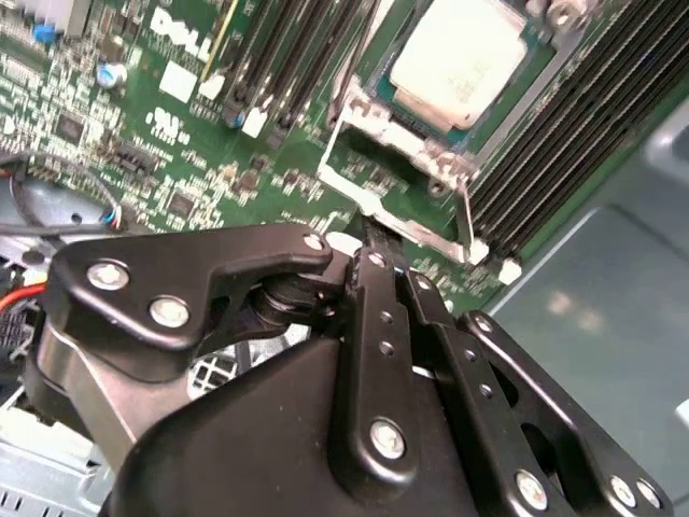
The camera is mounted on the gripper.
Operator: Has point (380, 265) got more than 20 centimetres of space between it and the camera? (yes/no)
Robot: No.
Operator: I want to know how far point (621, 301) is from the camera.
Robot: Roughly 16.7 centimetres.
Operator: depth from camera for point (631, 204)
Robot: Roughly 17.8 centimetres.
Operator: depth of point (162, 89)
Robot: Roughly 18.4 centimetres.
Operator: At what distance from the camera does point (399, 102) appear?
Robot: Roughly 17.7 centimetres.
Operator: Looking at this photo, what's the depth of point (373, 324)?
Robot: Roughly 9.0 centimetres.
